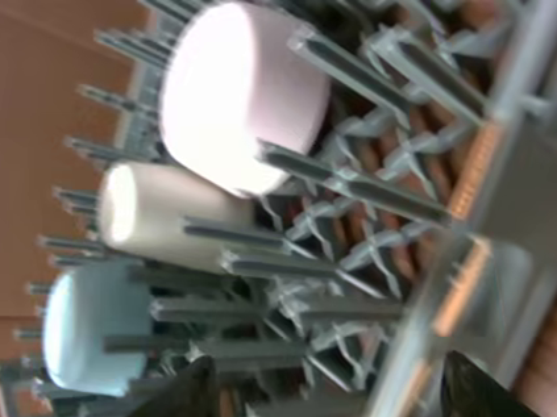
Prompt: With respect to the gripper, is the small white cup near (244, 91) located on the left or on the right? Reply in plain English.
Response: For the small white cup near (244, 91), it's left.

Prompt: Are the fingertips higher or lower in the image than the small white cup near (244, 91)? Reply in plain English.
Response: In the image, the fingertips appear lower than the small white cup near (244, 91).

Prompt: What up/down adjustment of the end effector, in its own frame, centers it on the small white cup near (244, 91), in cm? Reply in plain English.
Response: Just 4.8 cm up.

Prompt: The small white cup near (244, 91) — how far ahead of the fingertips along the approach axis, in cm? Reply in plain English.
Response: 15.1 cm.

